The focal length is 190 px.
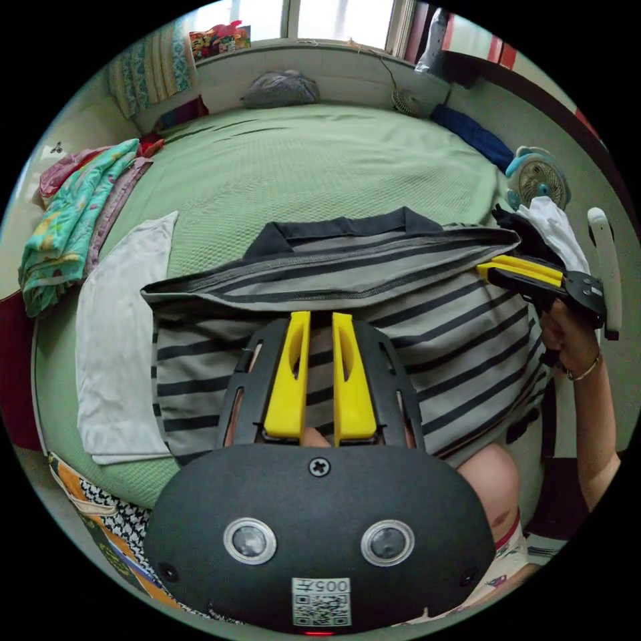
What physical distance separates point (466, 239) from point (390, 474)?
0.36 meters

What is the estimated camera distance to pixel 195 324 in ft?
0.56

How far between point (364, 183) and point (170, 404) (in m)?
0.46

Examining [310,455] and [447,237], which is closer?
[310,455]

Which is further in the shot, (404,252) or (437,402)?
(404,252)

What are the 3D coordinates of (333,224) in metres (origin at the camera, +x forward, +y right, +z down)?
(0.255, 0.014, -0.148)

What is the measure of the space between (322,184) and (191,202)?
0.27 metres

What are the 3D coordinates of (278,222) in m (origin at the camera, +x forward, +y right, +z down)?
(0.252, -0.069, -0.153)

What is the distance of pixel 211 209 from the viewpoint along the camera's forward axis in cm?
26.1

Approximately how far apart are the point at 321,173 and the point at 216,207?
0.22 m

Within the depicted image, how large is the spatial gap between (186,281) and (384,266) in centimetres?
25.5

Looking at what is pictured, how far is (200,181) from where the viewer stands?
0.990ft

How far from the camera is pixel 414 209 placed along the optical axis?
0.30 meters

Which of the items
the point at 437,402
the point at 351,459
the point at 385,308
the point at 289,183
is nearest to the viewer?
the point at 351,459

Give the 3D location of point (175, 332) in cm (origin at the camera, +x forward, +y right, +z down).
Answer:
(16.7, -16.2, 1.0)

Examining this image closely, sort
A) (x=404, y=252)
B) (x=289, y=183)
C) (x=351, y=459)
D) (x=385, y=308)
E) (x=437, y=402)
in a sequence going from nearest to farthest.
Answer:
1. (x=351, y=459)
2. (x=437, y=402)
3. (x=385, y=308)
4. (x=404, y=252)
5. (x=289, y=183)

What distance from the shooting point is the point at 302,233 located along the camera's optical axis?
24.4cm

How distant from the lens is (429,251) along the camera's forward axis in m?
0.24

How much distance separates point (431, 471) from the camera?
44mm

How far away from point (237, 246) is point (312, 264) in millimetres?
113

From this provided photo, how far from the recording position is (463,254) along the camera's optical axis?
23.3 cm

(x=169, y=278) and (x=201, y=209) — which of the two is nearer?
(x=169, y=278)

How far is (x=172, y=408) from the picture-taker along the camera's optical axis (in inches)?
5.64
